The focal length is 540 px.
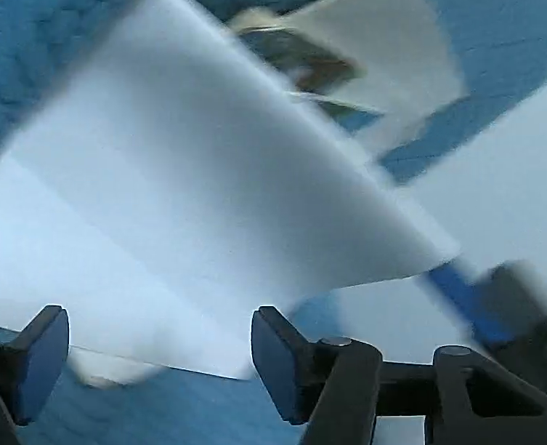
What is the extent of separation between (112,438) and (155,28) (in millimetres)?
192

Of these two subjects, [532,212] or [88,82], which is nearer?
[88,82]

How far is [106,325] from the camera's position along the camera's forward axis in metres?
0.255

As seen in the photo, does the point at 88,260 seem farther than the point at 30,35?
Yes

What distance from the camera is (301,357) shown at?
4.45 inches

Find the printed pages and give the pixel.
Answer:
(302, 66)

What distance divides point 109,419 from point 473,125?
0.308 metres

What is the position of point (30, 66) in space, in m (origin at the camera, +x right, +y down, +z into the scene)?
(-0.088, -0.057, 0.179)

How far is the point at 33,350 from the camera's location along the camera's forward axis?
0.349 feet

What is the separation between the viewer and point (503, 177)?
49.0 centimetres

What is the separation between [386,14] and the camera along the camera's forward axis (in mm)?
237

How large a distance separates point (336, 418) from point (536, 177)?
1.525ft

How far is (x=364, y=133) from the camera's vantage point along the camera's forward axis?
1.067 feet

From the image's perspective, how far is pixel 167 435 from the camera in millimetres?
277

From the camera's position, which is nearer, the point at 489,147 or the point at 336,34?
the point at 336,34

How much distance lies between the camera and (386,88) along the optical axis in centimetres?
29.0

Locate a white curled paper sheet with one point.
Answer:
(189,201)

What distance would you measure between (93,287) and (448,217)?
14.99 inches

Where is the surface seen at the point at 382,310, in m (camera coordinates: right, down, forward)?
(0.117, 0.092, 0.563)
